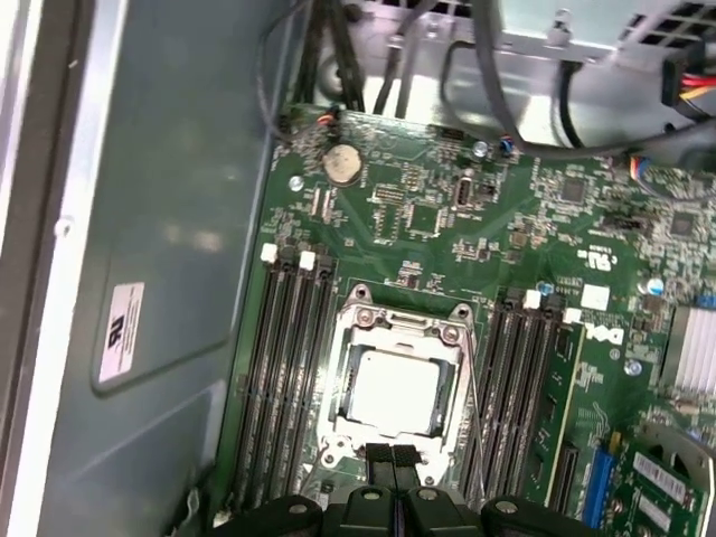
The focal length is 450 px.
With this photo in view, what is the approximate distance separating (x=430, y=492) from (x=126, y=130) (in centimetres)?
12.7

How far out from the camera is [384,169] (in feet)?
0.788

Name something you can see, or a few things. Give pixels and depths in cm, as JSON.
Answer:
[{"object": "cpu cover", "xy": [397, 324], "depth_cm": 23.5}]

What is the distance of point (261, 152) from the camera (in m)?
0.235

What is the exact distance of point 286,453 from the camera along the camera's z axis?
0.806 ft

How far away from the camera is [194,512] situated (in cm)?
23.1

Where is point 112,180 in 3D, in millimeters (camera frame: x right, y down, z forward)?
(-67, -26, 121)

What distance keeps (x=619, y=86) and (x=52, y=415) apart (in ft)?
0.956

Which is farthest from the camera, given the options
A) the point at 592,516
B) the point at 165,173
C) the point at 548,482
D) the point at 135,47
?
the point at 592,516

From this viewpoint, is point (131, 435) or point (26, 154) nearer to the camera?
point (26, 154)

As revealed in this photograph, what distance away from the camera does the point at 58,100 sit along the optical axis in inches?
3.82

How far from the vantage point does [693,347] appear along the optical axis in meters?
0.220

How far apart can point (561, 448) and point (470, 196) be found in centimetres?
13.9

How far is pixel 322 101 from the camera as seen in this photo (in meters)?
0.260

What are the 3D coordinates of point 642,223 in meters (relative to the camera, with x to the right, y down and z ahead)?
(0.147, -0.027, 0.226)

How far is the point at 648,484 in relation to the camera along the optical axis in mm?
193

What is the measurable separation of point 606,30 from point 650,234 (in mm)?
120

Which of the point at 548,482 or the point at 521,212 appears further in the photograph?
the point at 521,212
